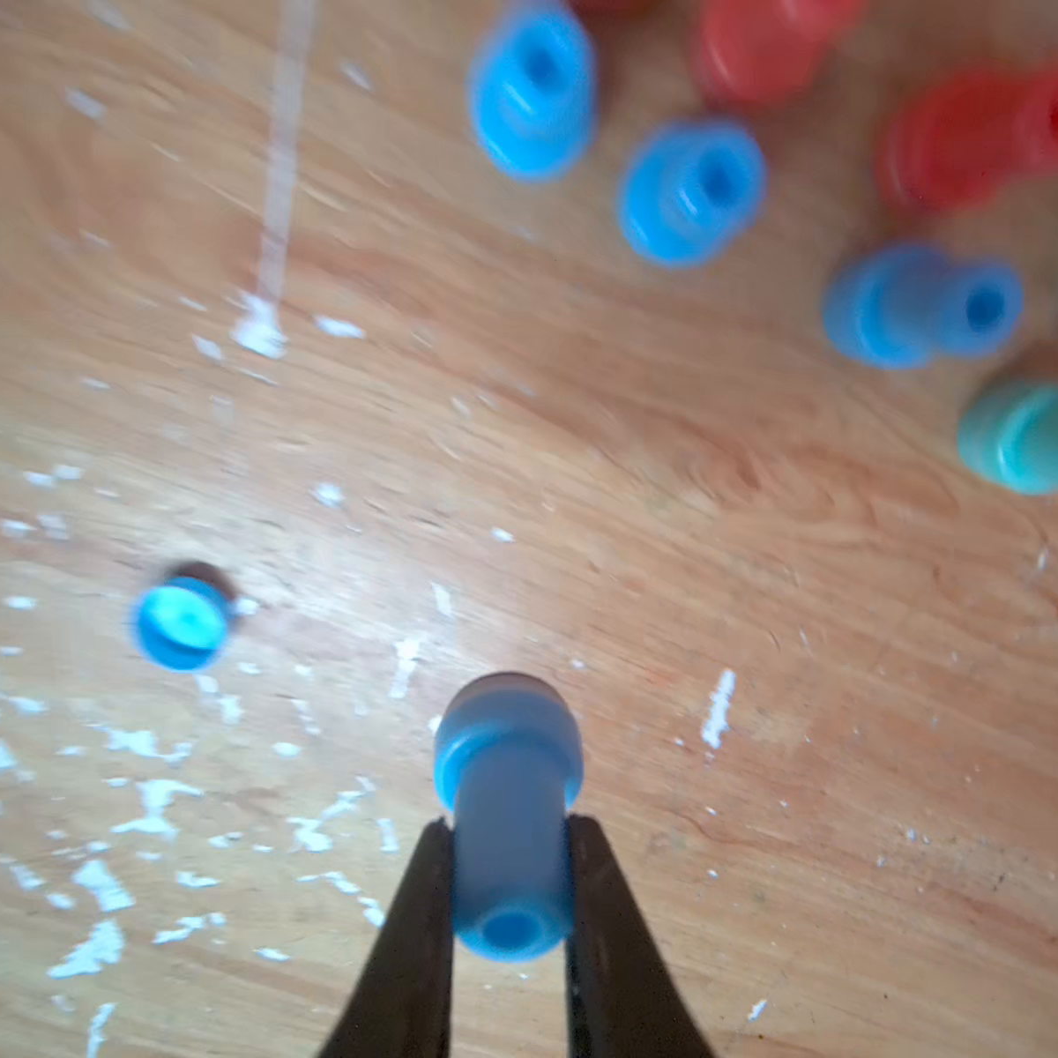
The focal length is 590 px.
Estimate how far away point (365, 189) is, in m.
0.14
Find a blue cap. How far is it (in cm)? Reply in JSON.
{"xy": [181, 622], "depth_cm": 17.7}
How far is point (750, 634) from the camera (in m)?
0.18
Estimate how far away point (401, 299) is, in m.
0.15
